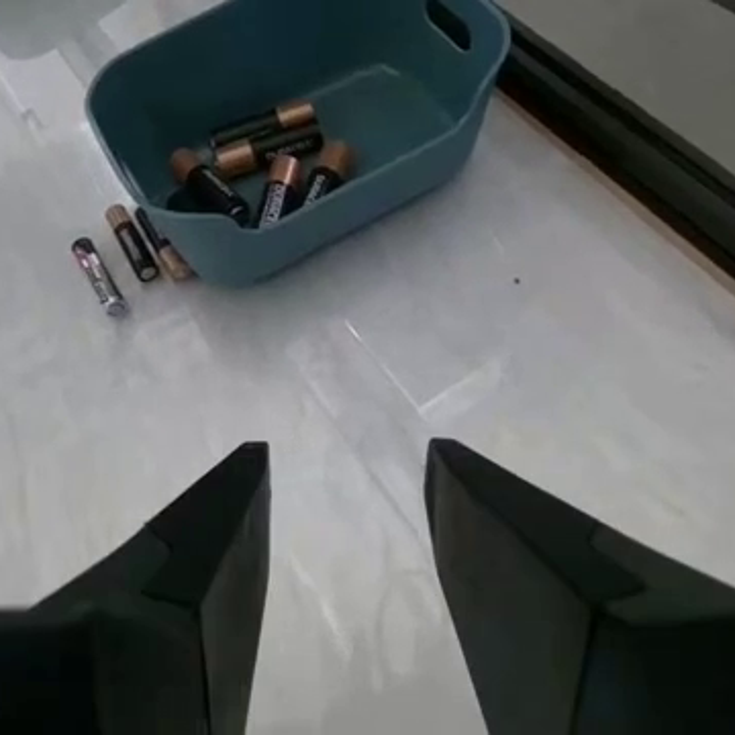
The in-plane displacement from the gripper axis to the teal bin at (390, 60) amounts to 3.8 centimetres right and 8.3 centimetres up.
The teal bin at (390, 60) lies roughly 26.7 centimetres from the fingertips.
